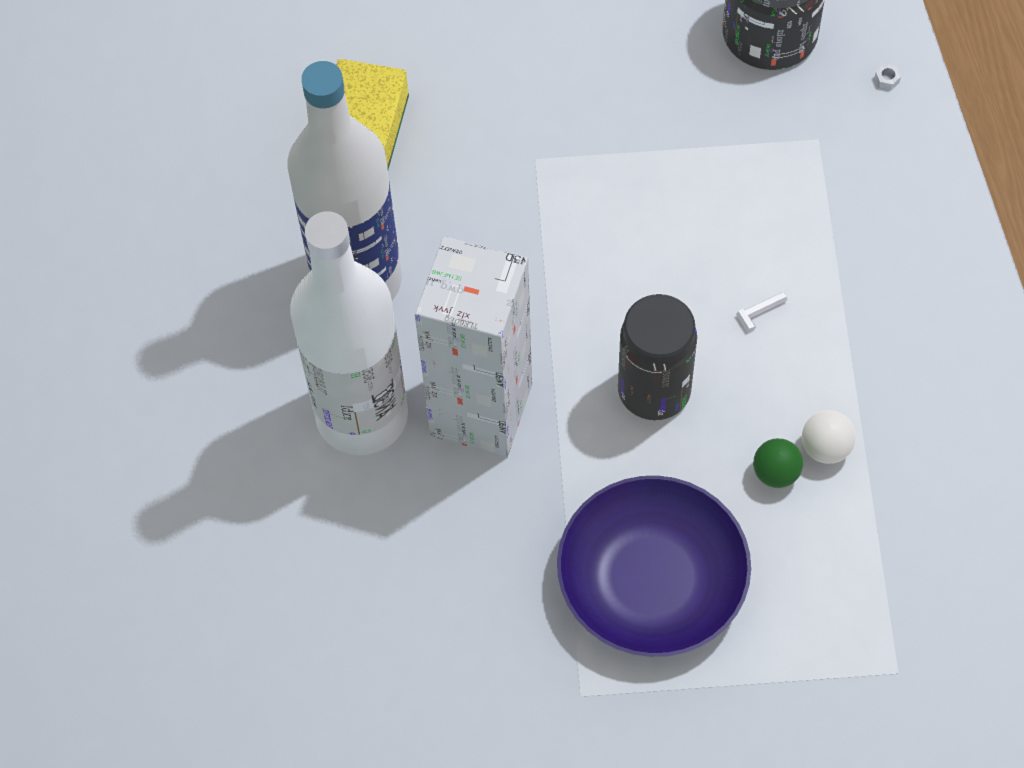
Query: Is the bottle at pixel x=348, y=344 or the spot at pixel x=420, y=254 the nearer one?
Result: the bottle at pixel x=348, y=344
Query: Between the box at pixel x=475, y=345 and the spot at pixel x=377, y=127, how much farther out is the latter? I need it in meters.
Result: approximately 0.26 meters
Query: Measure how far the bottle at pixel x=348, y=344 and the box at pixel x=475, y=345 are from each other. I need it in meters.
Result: approximately 0.09 meters
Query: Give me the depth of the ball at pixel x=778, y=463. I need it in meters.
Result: approximately 1.78 meters
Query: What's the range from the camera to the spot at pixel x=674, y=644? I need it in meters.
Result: approximately 1.73 meters
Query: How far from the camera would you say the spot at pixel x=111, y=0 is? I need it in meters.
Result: approximately 2.03 meters
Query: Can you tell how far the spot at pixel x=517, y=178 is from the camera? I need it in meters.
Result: approximately 1.94 meters
